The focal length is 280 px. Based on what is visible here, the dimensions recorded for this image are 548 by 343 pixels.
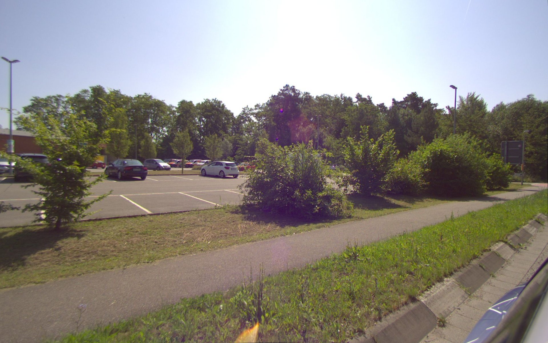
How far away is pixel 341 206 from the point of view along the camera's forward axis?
35.2 feet

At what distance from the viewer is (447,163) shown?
17936 millimetres

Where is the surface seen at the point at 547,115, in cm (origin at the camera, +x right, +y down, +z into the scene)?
(4310, -782, 4406)

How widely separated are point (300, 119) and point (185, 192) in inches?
2301

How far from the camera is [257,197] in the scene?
10.1 m

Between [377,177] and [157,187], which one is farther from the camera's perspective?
[157,187]

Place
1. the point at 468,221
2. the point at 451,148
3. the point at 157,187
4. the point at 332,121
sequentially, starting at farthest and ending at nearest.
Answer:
the point at 332,121 > the point at 451,148 > the point at 157,187 > the point at 468,221

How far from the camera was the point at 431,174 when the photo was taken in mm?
18230

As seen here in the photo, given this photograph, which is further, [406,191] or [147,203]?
[406,191]

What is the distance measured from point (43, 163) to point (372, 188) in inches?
520

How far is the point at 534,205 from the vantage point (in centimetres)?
1060

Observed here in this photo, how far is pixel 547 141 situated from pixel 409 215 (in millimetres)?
50479

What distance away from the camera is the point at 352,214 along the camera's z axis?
10239mm

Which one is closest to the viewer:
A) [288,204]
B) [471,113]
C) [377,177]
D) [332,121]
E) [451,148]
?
[288,204]

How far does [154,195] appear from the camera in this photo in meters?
12.8

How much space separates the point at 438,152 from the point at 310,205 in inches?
485

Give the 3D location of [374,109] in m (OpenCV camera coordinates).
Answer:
(22.21, -12.05, 60.64)

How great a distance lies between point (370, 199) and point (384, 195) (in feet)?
6.22

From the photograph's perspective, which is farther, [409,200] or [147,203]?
[409,200]

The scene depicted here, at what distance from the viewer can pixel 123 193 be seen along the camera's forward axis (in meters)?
13.2

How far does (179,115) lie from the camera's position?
257 feet

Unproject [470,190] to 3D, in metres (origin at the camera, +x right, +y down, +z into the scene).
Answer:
(12.89, 1.36, 18.22)

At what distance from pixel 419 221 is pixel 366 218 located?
1.56 metres
